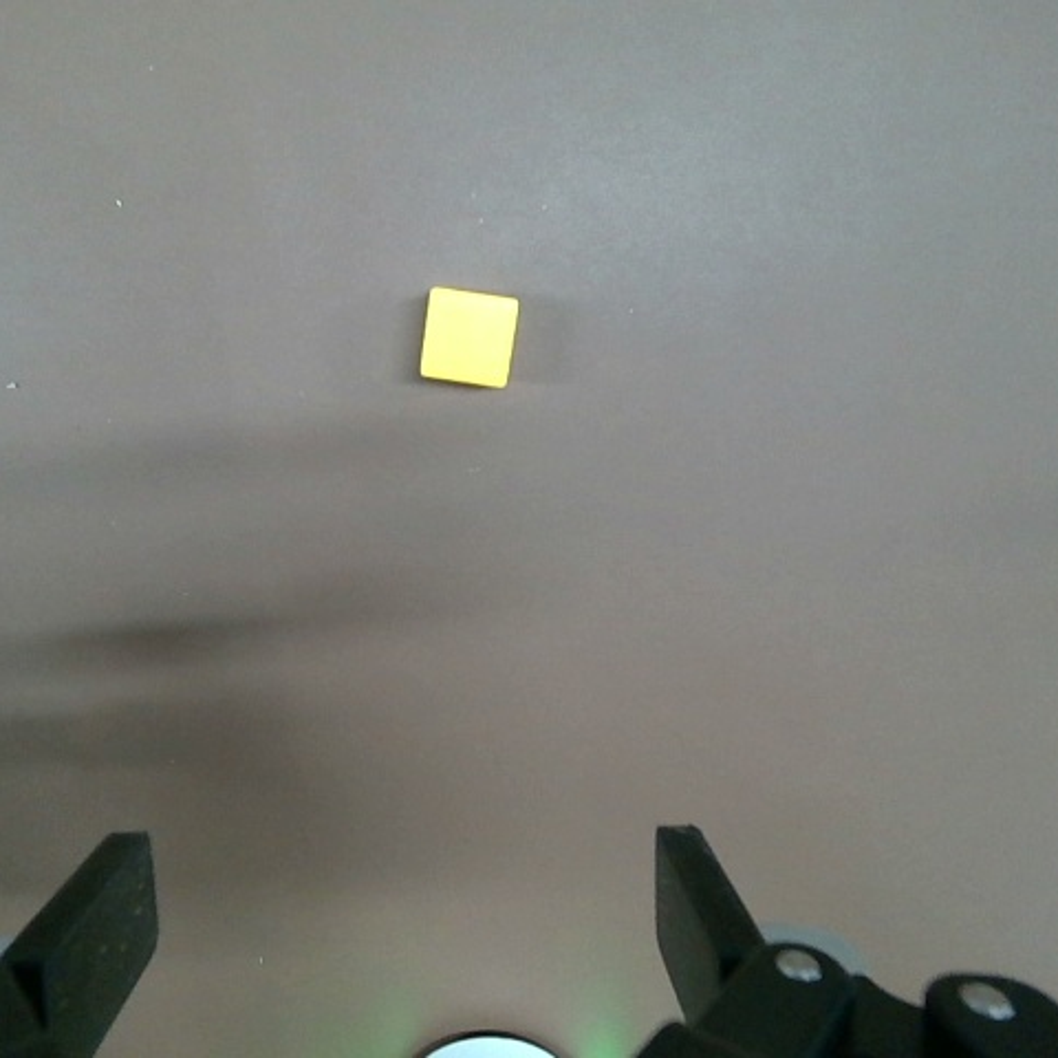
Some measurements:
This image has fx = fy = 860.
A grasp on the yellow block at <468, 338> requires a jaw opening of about 2.0 inches.
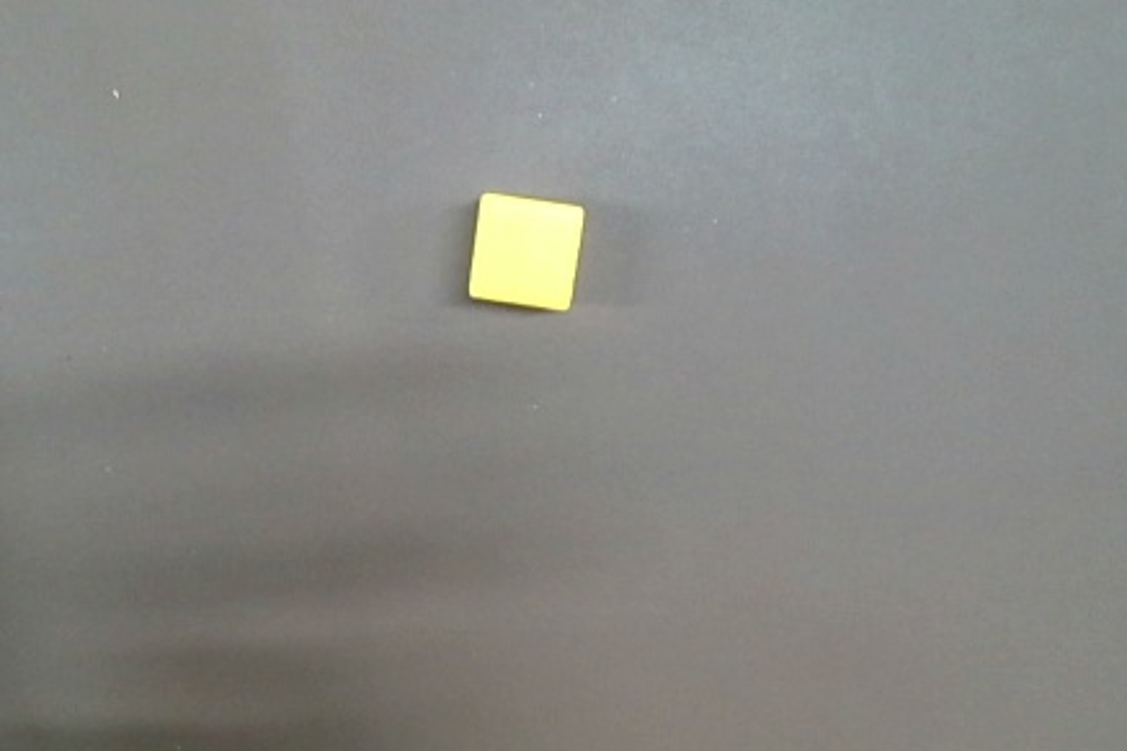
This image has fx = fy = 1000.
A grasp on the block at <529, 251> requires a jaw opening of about 2.0 inches.
